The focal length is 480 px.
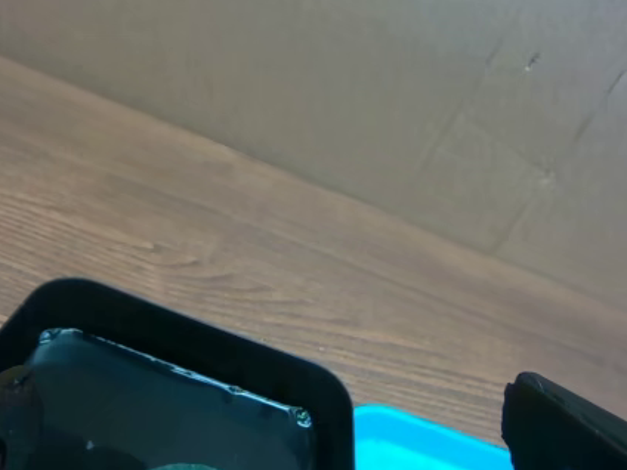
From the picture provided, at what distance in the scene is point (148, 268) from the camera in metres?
0.360

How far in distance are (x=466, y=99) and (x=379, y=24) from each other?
13.7cm

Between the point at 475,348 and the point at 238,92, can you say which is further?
the point at 238,92

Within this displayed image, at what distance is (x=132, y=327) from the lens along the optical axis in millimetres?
279

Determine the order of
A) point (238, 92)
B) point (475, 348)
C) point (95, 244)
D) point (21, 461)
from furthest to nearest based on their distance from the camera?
1. point (238, 92)
2. point (475, 348)
3. point (95, 244)
4. point (21, 461)

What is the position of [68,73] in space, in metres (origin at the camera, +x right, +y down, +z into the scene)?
(-0.311, -0.205, 0.579)

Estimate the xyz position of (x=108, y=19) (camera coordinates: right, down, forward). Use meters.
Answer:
(-0.245, -0.258, 0.548)

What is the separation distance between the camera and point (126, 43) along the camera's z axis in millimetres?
560

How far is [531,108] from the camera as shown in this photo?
585 millimetres

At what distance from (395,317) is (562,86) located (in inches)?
13.69

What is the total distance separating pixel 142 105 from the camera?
0.594 metres

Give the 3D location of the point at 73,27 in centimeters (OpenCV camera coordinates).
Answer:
(-29.2, -25.3, 55.4)

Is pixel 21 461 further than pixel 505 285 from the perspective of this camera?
No

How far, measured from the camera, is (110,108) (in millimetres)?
554

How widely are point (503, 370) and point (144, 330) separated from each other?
32.9 centimetres

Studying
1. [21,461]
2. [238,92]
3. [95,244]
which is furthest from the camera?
[238,92]

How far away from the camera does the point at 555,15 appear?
53.7cm

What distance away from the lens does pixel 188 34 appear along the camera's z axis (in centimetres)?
55.3

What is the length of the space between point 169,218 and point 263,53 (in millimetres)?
252

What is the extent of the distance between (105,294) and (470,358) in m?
0.324

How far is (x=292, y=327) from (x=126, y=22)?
0.422 meters

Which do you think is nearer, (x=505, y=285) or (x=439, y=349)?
(x=439, y=349)

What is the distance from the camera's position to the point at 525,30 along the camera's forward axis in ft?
1.785
